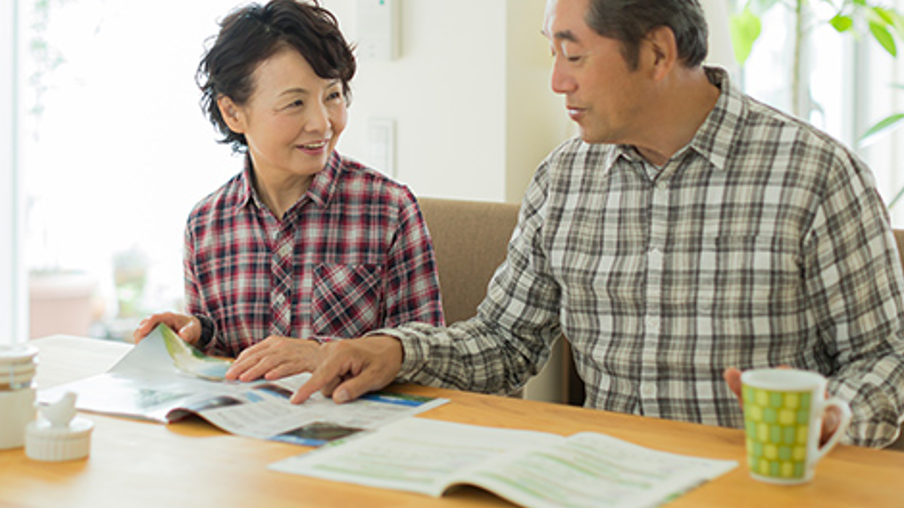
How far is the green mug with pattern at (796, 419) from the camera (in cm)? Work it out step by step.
Opposite edges: (796, 369), (796, 484)
True size: about 10.5 cm
Apparent size = 484 - 369 = 115 px
Focal length: about 1250 px
Distance = focal length * true size / apparent size = 1250 * 10.5 / 115 = 114.1 cm
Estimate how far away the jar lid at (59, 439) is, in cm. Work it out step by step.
Opposite edges: (24, 444), (92, 437)
True size: about 6.9 cm
Apparent size = sqrt((92 - 24)^2 + (444 - 437)^2) = 68 px
Distance = focal length * true size / apparent size = 1250 * 6.9 / 68 = 126.8 cm
